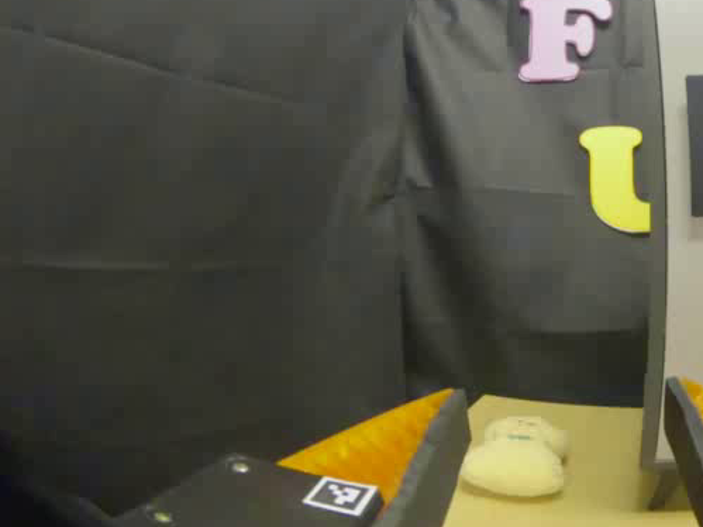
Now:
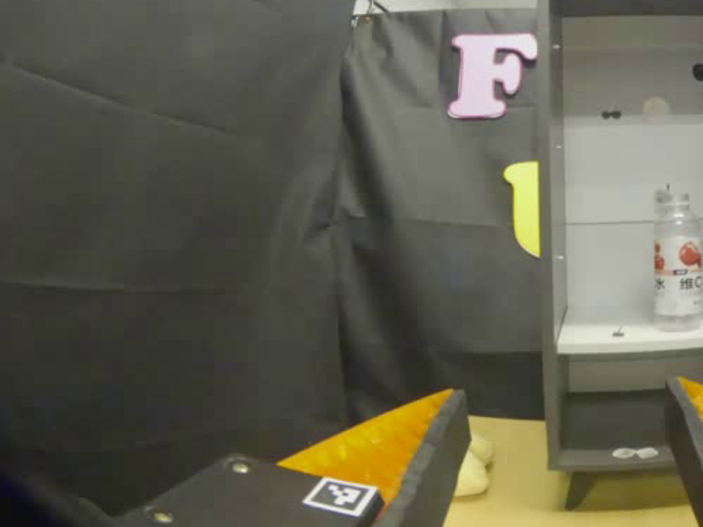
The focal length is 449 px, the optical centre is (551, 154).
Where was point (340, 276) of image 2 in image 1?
[403, 250]
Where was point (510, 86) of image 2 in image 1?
[584, 48]
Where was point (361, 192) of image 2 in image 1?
[427, 160]
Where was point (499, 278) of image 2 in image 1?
[575, 251]
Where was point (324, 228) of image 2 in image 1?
[388, 200]
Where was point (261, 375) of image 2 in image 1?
[314, 356]
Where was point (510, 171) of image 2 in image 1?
[586, 136]
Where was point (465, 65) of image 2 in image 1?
[535, 27]
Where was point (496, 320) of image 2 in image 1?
[570, 297]
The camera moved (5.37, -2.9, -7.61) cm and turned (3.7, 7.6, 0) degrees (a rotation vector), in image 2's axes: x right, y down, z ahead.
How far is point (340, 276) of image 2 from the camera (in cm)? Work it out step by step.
Match in image 1: (403, 250)
Lens distortion: too large to triangulate
Depth ≈ 115.7 cm
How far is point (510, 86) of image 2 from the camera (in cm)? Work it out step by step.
Match in image 1: (584, 48)
Lens distortion: too large to triangulate
Depth ≈ 149.8 cm
